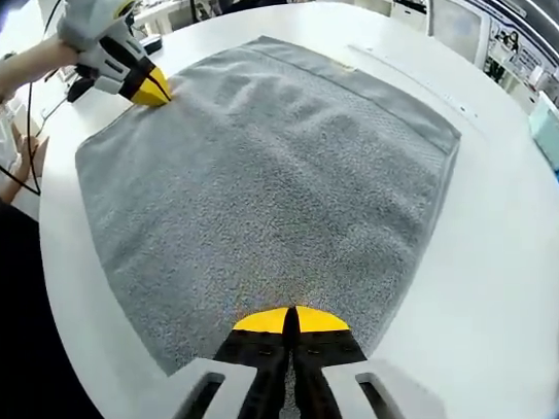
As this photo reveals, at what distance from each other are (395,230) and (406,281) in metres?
0.037

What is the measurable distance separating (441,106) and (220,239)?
328 millimetres

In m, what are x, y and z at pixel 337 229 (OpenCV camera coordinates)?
(0.038, 0.013, 0.139)

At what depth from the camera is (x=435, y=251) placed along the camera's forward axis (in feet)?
0.430

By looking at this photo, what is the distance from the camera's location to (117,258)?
13.0 cm

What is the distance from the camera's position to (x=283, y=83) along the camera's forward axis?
21.7 centimetres

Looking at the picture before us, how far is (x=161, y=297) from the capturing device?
0.119m

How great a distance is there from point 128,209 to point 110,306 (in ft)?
0.262

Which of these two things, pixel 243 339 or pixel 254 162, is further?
pixel 254 162

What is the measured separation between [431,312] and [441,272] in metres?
0.031

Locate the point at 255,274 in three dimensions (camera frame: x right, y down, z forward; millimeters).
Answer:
(-14, 39, 126)

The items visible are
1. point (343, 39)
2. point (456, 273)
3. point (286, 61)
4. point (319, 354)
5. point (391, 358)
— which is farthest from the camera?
point (343, 39)

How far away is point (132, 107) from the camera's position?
8.45 inches

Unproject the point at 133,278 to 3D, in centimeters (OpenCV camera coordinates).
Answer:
(-10.4, 4.9, 12.3)

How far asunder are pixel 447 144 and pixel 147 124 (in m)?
0.333

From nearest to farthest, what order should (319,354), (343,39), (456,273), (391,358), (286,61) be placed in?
(319,354) < (391,358) < (456,273) < (286,61) < (343,39)

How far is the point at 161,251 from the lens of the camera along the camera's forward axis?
5.21 inches

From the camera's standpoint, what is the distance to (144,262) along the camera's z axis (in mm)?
129

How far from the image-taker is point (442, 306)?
11.2 centimetres

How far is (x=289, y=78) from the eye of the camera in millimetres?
222

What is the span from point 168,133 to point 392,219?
211 millimetres

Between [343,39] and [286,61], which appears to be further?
[343,39]

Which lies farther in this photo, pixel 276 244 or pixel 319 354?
pixel 276 244
